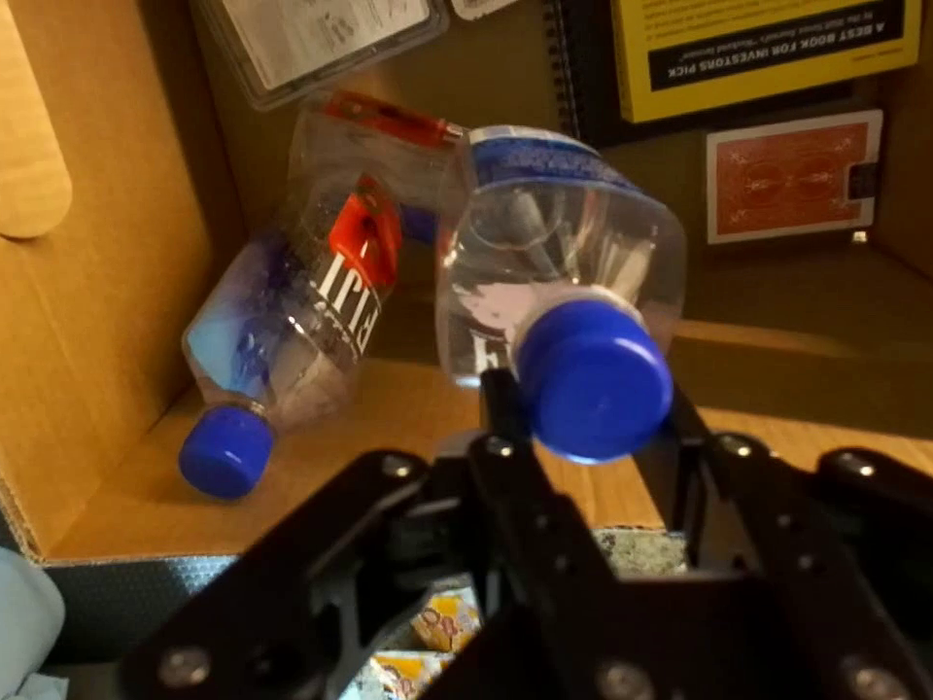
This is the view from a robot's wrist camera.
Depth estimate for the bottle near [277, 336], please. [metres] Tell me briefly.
The bottle near [277, 336] lies at roughly 0.283m from the camera.
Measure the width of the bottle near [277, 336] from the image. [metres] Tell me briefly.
The bottle near [277, 336] is approximately 0.071m in width.
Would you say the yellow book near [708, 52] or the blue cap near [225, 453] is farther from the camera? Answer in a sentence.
Comparing the yellow book near [708, 52] with the blue cap near [225, 453], the object at greater depth is the yellow book.
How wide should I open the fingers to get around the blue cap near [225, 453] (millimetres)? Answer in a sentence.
From the image, the width of the blue cap near [225, 453] is estimated at 29mm.
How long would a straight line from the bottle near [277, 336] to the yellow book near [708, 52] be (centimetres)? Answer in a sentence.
The direct distance between the bottle near [277, 336] and the yellow book near [708, 52] works out to 25.8cm.
